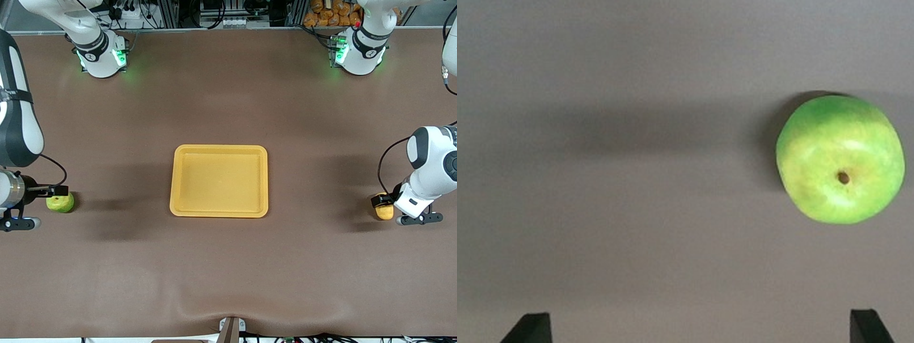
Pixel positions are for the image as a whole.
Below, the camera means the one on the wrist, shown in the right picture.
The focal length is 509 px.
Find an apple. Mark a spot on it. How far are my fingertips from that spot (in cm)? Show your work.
Where the fingertips would meet: pixel (701, 320), depth ≈ 16.4 cm
Apple: pixel (841, 159), depth ≈ 30.2 cm
Forward = object depth - fingertip depth = 30.2 - 16.4 = 13.8 cm
Right of the fingertips ≈ 7.4 cm
Down from the fingertips ≈ -4.6 cm
Distance = √(forward² + right² + down²) = √(13.8² + 7.4² + (-4.6)²) = 16.3 cm
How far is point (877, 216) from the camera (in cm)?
39.0
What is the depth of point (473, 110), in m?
0.351
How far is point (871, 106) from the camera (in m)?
0.330
